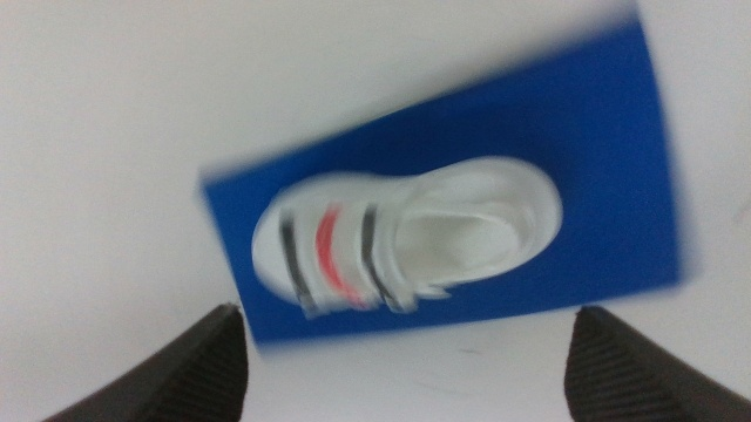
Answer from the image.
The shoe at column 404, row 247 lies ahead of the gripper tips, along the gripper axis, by 9.3 cm.
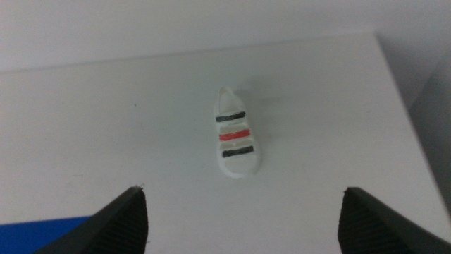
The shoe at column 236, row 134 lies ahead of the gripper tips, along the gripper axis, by 30.2 cm.
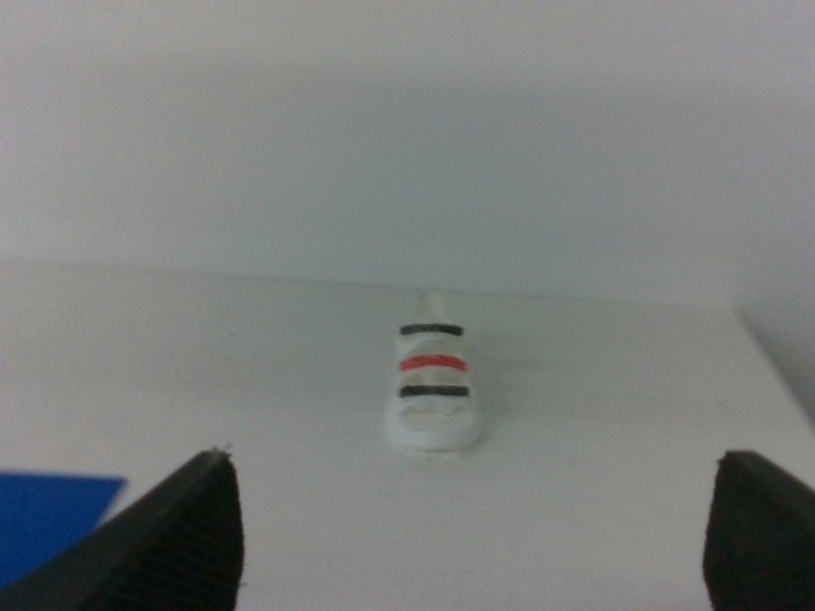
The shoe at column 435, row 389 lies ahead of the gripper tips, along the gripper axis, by 29.6 cm.
